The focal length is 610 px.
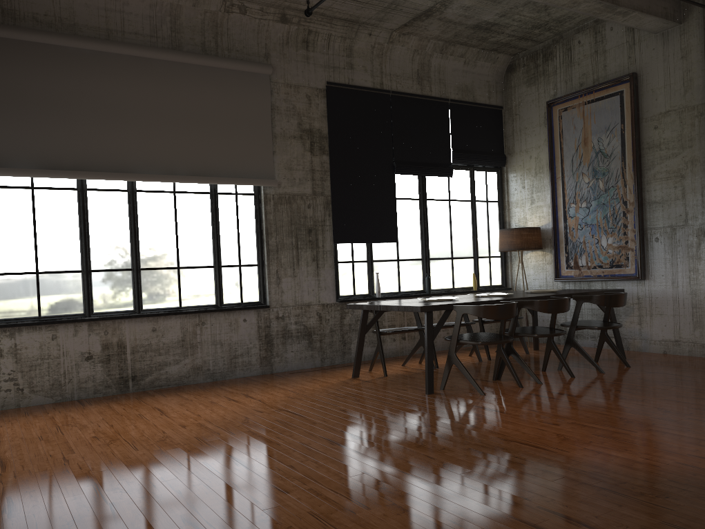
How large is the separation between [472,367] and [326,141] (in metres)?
4.08

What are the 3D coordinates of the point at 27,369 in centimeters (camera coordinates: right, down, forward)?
(-388, 126, 728)

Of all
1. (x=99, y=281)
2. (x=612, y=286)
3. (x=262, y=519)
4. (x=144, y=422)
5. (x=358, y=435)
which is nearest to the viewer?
(x=262, y=519)

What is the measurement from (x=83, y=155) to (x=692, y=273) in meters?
8.36

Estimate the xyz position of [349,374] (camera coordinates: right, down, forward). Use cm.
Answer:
(-5, 154, 849)

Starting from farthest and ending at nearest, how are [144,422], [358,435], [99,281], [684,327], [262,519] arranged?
[684,327] > [99,281] > [144,422] > [358,435] > [262,519]

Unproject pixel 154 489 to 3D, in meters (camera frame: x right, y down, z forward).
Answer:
(-1.34, 1.52, 4.09)

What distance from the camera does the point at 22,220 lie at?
7.42 metres

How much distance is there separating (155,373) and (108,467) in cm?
348

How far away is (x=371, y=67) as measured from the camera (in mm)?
10060

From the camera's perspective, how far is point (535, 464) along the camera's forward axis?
167 inches

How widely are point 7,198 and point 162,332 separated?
2.45m

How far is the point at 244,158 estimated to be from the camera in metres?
8.79

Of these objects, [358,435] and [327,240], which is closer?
[358,435]

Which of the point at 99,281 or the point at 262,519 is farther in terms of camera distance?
the point at 99,281

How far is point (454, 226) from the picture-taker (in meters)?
11.0

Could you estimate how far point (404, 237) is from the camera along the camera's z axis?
10.4 meters

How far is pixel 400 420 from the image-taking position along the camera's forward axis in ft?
18.8

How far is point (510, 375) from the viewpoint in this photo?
7834 mm

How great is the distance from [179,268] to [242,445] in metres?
3.85

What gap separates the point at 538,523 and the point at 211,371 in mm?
5971

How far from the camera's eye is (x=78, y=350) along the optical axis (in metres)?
7.58
